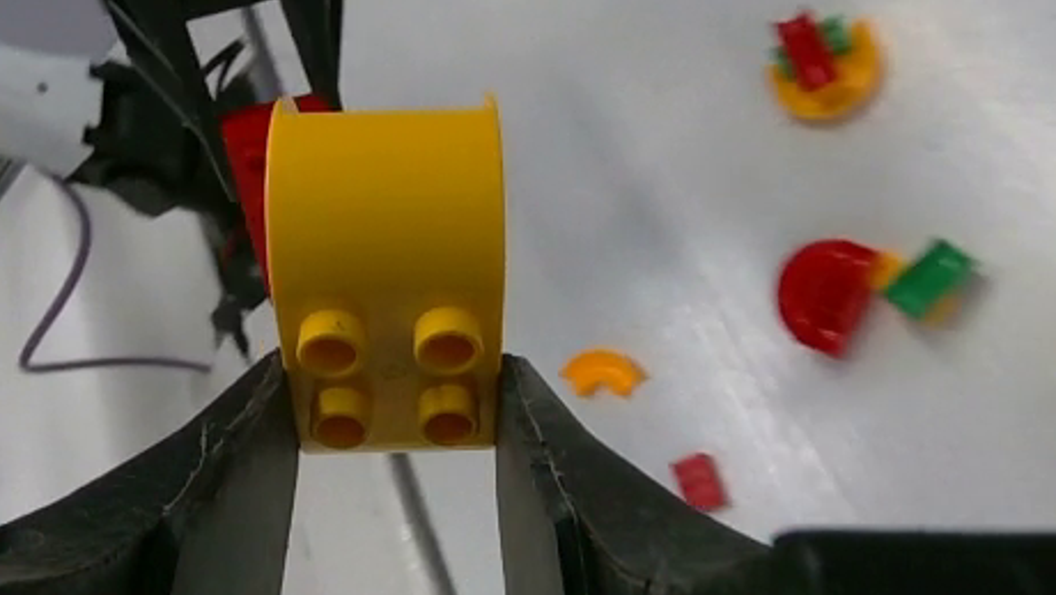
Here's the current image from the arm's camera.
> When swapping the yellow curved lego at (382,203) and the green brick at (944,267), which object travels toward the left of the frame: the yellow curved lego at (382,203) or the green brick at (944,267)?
The green brick.
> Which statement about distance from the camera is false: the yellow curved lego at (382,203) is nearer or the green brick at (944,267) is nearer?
The green brick is nearer.
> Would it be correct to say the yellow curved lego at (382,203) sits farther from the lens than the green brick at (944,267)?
No.
